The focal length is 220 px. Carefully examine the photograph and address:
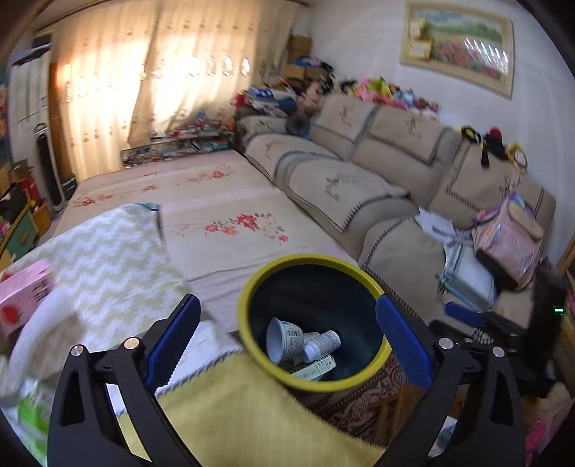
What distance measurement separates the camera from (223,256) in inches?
39.95

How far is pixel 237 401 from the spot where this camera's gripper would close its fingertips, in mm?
122

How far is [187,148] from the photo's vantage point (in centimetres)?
205.4

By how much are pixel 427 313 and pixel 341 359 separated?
0.545 metres

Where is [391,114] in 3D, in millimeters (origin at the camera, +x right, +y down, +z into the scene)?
(785, -908, 1322)

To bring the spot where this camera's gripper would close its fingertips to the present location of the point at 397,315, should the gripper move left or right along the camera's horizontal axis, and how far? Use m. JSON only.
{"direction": "right", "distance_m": 0.050}

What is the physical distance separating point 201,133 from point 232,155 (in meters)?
0.461

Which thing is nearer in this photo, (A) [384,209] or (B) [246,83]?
(A) [384,209]

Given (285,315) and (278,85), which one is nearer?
(285,315)

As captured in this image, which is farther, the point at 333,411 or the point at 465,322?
the point at 333,411

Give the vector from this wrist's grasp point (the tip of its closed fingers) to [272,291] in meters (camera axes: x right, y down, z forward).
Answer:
(-0.021, 0.056, 0.235)

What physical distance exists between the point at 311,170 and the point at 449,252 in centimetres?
89.8

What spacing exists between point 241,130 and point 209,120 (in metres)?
0.537

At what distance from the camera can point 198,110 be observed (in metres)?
2.173

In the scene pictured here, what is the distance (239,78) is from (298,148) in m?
1.497

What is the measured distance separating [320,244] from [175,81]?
2.369m

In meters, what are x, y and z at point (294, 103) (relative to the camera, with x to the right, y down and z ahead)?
(0.093, -1.359, 1.960)

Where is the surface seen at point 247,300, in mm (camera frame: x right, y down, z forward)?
(-53, 87, 294)

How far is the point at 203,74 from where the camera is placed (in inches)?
74.49

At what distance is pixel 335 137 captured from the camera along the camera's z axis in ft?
5.677

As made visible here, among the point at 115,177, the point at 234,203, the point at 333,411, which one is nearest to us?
the point at 333,411

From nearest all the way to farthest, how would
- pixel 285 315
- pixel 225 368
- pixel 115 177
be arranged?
pixel 225 368, pixel 285 315, pixel 115 177

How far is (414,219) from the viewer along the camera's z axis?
2.970 ft

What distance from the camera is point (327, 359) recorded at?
0.372 meters

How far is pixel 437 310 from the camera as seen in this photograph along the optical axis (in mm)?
652

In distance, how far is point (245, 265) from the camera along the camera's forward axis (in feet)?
3.247

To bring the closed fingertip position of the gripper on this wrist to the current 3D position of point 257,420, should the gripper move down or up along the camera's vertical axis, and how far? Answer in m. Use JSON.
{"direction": "down", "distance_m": 0.125}
